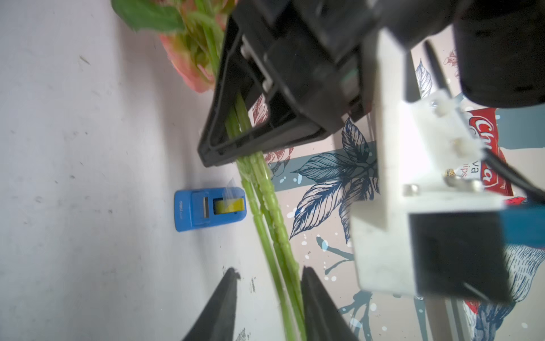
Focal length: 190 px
Euclidean distance to the gripper's fingertips: which is smaller, that of the blue dispenser @ 209,209 or that of the stems @ 265,207? Name the object.
Answer:
stems
Which way does the blue dispenser @ 209,209 need to move relative to the camera to reach the pink rose @ 188,68, farther or closer?
Answer:
closer
Which way, right or left, must a person slide the pink rose @ 188,68 in this image to put it in line with the gripper?
Answer:
right
I need the image direction: is the blue dispenser @ 209,209 up or down from the pink rose @ 188,68 in this shot?
Answer:
down
